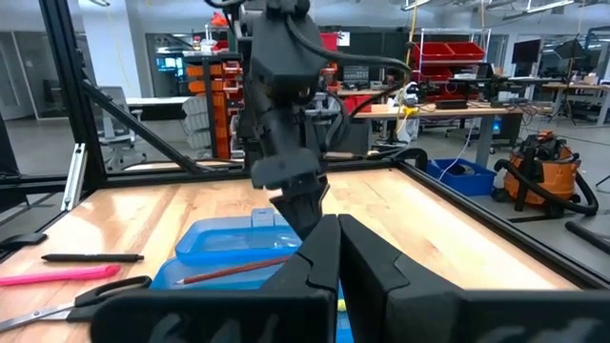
what's the forward distance to the pink pen at column 93, row 272 from the fingertips along the approach axis
Tell me briefly.
22.6 cm forward.

To point the jaws dead-on at the scissors at column 77, row 311, how much should they move horizontally and vertically in the gripper frame? Answer in a sentence.
Move the gripper 25.8 cm to the left and 20.0 cm down.

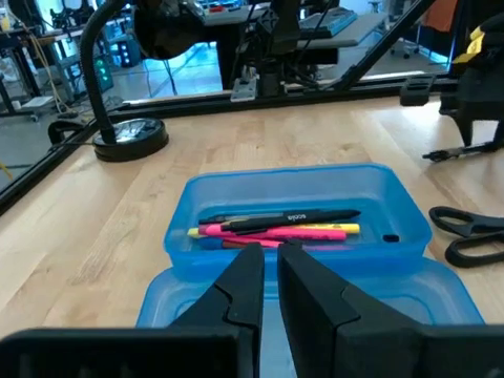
what's the forward distance to the black pen at column 255, row 225 from the fingertips along the approach axis
Tell me briefly.
19.8 cm forward.

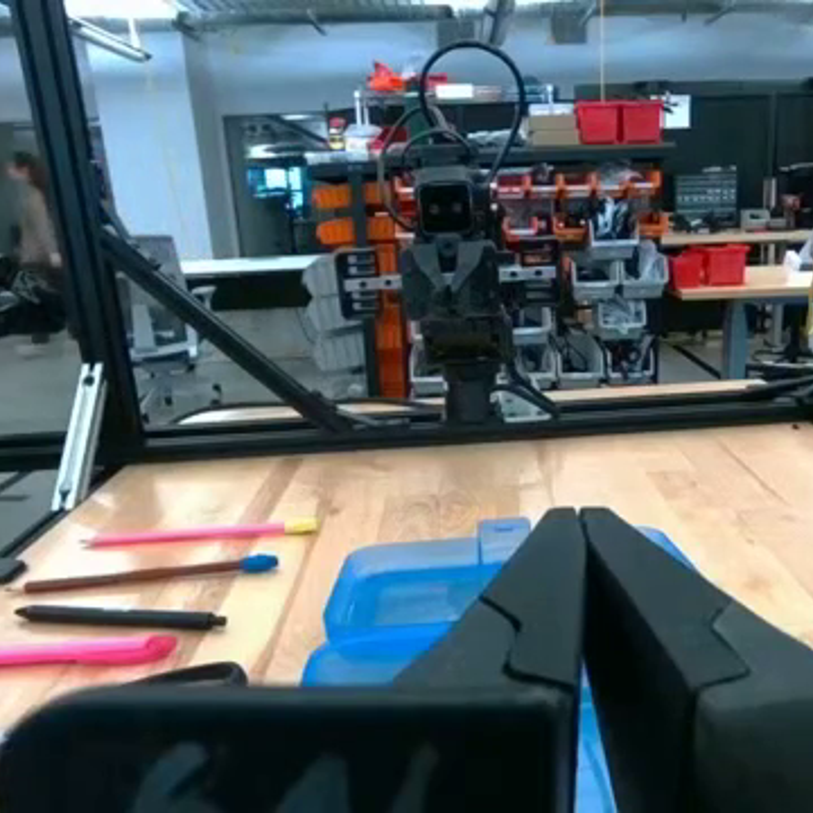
what's the forward distance to the pink pen at column 143, row 647 from the fingertips along the approach axis
Tell me briefly.
25.2 cm forward.

